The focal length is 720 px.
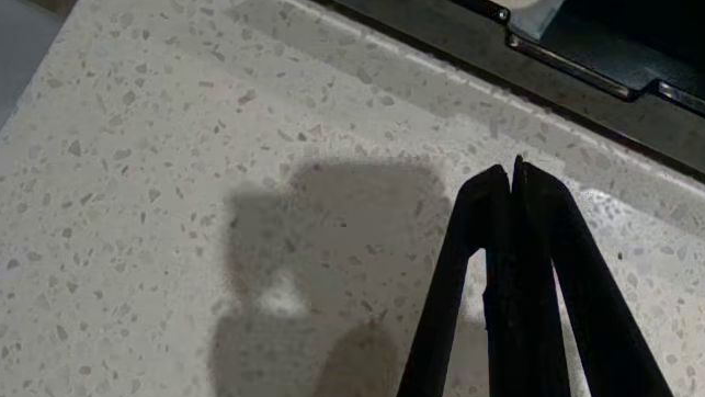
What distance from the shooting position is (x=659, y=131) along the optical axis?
20.8cm

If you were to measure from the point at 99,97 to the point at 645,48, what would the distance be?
18.7 centimetres

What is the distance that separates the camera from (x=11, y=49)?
1.772 feet

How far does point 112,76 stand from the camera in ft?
0.864

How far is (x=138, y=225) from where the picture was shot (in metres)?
0.253

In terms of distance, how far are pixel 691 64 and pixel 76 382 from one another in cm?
22.8

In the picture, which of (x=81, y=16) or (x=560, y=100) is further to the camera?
(x=81, y=16)

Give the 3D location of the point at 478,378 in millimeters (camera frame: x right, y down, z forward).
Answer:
(42, 59, 228)

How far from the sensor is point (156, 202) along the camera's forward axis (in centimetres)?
25.4

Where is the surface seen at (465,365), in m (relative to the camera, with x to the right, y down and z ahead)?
(0.037, 0.055, 0.230)

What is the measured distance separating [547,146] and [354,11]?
3.27 inches

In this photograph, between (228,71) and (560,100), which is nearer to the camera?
(560,100)

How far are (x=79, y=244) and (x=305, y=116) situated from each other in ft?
0.285

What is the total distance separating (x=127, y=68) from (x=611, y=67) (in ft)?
0.542

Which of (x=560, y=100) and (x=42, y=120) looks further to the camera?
(x=42, y=120)

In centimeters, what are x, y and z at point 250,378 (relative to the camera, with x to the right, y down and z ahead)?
(-3.2, 5.9, 23.9)

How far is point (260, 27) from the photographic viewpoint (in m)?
0.260

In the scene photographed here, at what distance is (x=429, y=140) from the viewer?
24.6 cm

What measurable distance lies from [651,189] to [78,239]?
7.66 inches

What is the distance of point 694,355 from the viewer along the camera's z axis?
21.9cm

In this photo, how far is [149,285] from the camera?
249 mm
